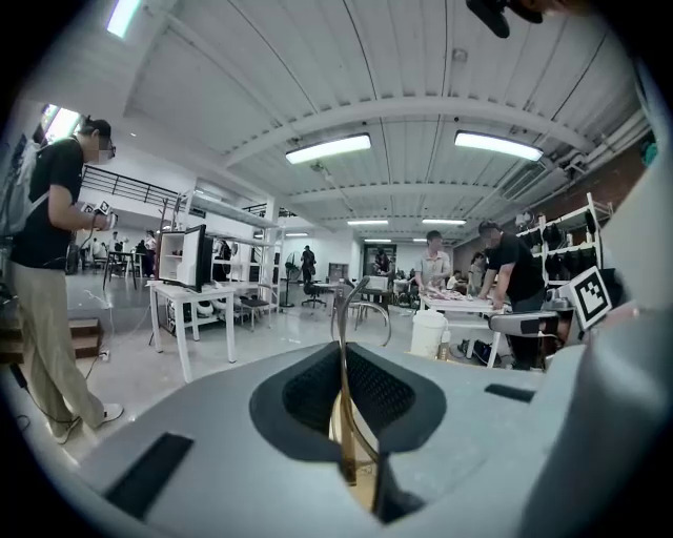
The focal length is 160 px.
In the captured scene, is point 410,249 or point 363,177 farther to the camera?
point 410,249

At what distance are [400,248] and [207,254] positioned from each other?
5.405m

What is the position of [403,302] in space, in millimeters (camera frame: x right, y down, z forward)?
(1976, 1110, 4642)

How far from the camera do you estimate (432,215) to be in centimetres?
443.4

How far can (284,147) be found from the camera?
2116mm

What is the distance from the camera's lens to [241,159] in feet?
6.574

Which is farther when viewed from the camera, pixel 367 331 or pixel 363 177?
pixel 363 177

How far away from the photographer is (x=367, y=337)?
2264mm

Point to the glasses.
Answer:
[343, 364]

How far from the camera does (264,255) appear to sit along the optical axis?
3.359m

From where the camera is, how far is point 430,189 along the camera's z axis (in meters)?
2.775

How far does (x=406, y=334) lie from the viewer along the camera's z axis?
2.419 meters

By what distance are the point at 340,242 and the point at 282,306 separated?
2.657 metres

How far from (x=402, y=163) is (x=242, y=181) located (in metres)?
2.991

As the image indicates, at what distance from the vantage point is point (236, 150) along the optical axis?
6.579 feet

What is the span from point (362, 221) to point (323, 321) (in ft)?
9.862

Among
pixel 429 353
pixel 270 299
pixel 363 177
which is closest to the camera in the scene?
pixel 429 353

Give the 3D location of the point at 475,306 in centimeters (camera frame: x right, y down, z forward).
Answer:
(119.1, 35.1, 111.1)
